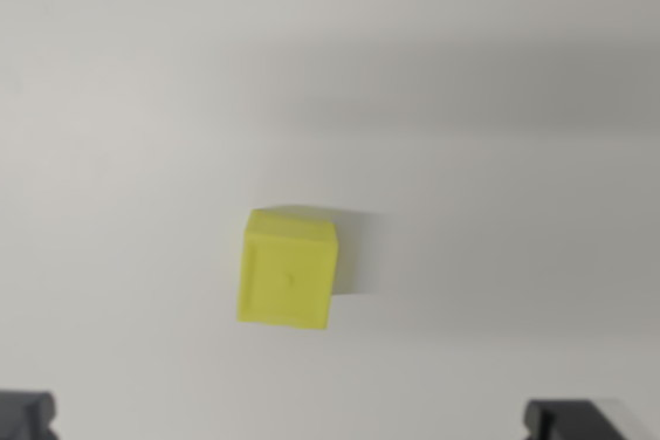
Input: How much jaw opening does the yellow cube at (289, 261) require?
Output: around 2.0 inches
